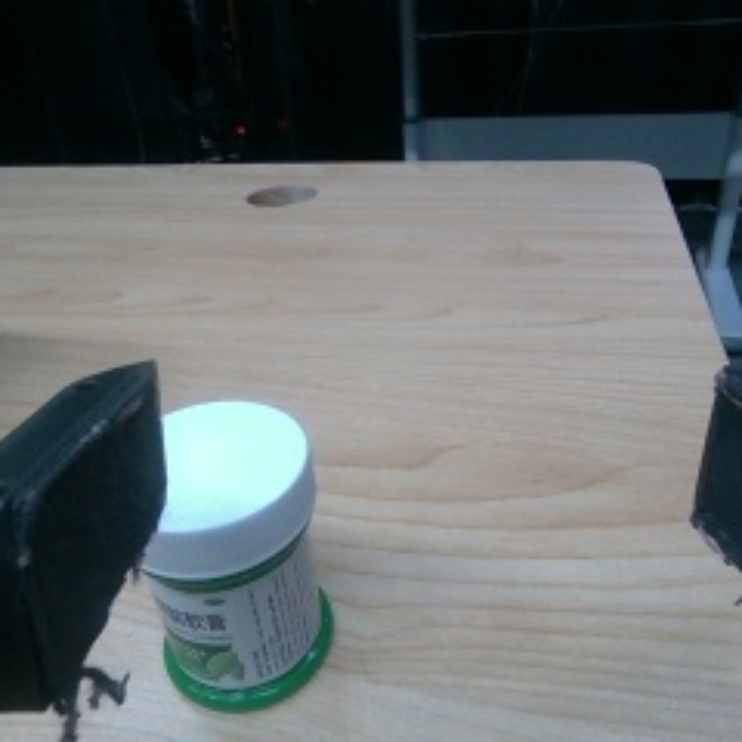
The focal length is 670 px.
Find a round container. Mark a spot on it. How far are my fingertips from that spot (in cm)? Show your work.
Where the fingertips would meet: pixel (416, 409), depth ≈ 11.2 cm
Round container: pixel (227, 561), depth ≈ 12.1 cm
Forward = object depth - fingertip depth = 12.1 - 11.2 = 0.9 cm
Right of the fingertips ≈ -3.3 cm
Down from the fingertips ≈ 2.8 cm
Distance = sqrt(forward^2 + right^2 + down^2) = sqrt(0.9^2 + (-3.3)^2 + 2.8^2) = 4.4 cm
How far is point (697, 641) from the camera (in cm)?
14.9
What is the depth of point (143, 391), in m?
0.090
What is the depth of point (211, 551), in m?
0.119
